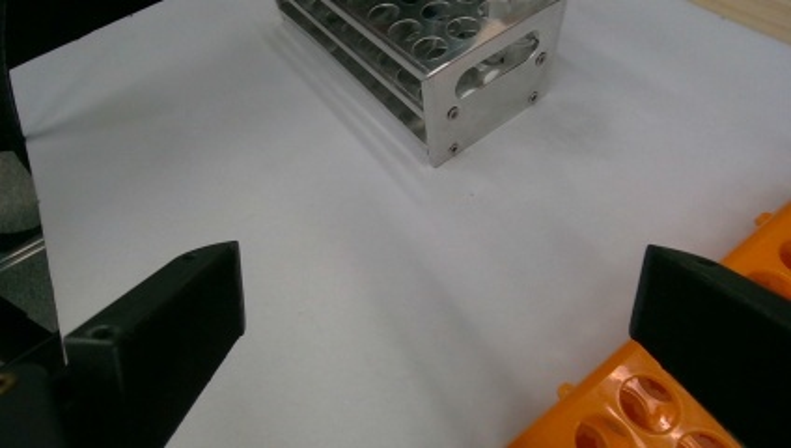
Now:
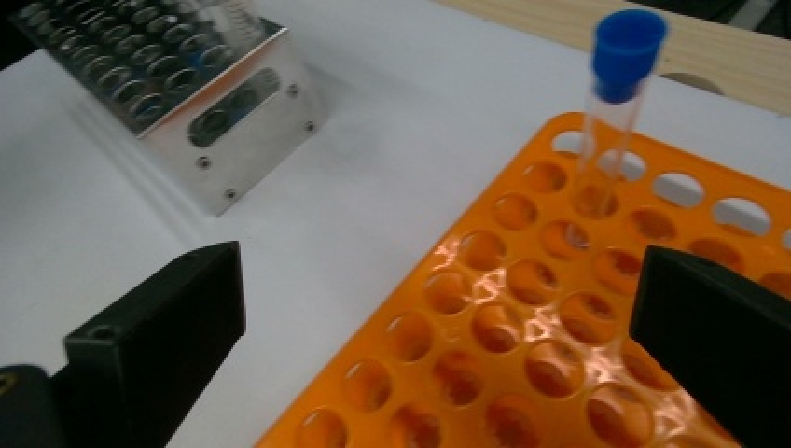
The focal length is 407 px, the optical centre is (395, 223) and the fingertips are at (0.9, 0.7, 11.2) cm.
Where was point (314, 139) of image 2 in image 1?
[532, 109]
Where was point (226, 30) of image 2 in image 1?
out of view
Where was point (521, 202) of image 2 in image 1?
out of view
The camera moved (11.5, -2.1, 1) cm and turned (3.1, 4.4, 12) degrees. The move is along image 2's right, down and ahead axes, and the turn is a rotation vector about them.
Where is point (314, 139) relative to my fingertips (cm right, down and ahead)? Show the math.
Same point in image 1: (532, 109)
Lens distortion: small
Without the rotation = (532, 109) rotated by (-3.1, -4.4, -12) degrees = (473, 113)
Shift in x = 473 - 314 = 159 px
Pixels from centre = 473 - 395 = 78 px
Depth = (focal length * move right - pixels from centre * move ahead) / shift = (407 * 11.5 - 78 * 1) / 159 = (4680.5 - 78) / 159 = 4602.5 / 159 = 28.9 cm
Right of the camera = (x - centre x) * depth / focal length = (314 - 395) * 28.9 / 407 = -5.8 cm
Down from the camera = (y - centre y) * depth / focal length = (139 - 223) * 28.9 / 407 = -6.0 cm
Offset = (right, down, depth) - fingertips = (-5.8, -6.0, 28.9) - (0.9, 0.7, 11.2) = (-6.7, -6.7, 17.7) cm
Is that point where the fingertips would close? no
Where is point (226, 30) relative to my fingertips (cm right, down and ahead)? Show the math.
Same point in image 1: out of view, so can't triangulate
Depth by eye ≈ 23.6 cm
Right of the camera = (x - centre x) * depth / focal length = (226 - 395) * 23.6 / 407 = -9.8 cm
Down from the camera = (y - centre y) * depth / focal length = (30 - 223) * 23.6 / 407 = -11.2 cm
Offset = (right, down, depth) - fingertips = (-9.8, -11.2, 23.6) - (0.9, 0.7, 11.2) = (-10.7, -11.9, 12.4) cm
Is that point where the fingertips would close? no
